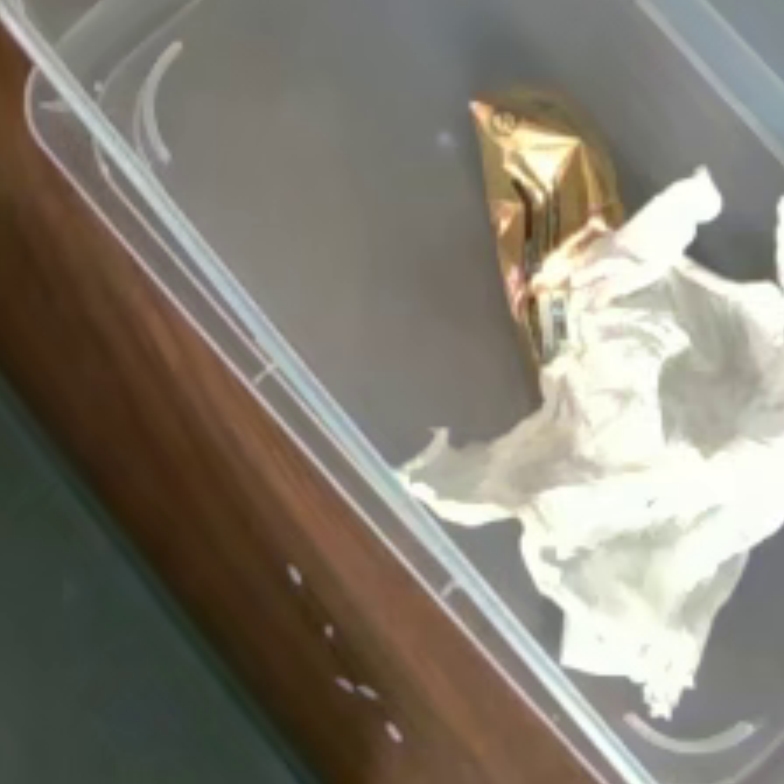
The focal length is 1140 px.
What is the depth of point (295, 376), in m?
0.252
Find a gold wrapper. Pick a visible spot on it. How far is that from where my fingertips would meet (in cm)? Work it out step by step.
Where the fingertips would meet: pixel (280, 678), depth ~ 9.5 cm
Gold wrapper: pixel (547, 169), depth ~ 33.3 cm
Ahead = object depth - fingertip depth = 33.3 - 9.5 = 23.8 cm
Right of the fingertips ~ 7.6 cm
Down from the fingertips ~ -6.5 cm
Straight-line distance = sqrt(ahead**2 + right**2 + down**2) = sqrt(23.8**2 + 7.6**2 + (-6.5)**2) = 25.8 cm
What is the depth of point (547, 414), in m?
0.310
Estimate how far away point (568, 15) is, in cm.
37.2
